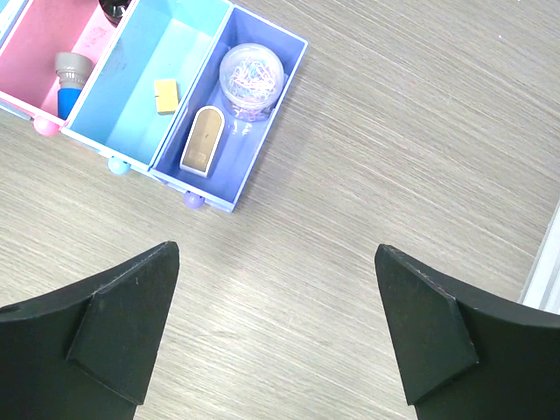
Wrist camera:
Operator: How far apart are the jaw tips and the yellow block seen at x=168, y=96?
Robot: 25.9 centimetres
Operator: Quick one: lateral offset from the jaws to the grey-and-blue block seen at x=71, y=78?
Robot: Left by 19.7 centimetres
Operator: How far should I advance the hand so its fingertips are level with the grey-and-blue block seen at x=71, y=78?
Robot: 21.8 centimetres
